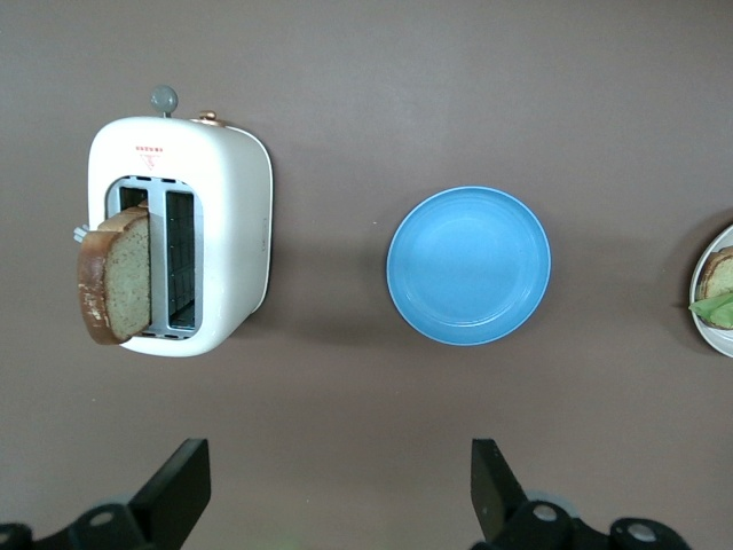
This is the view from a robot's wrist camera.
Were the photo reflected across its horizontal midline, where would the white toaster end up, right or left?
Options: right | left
left
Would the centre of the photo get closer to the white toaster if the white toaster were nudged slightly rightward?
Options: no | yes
yes
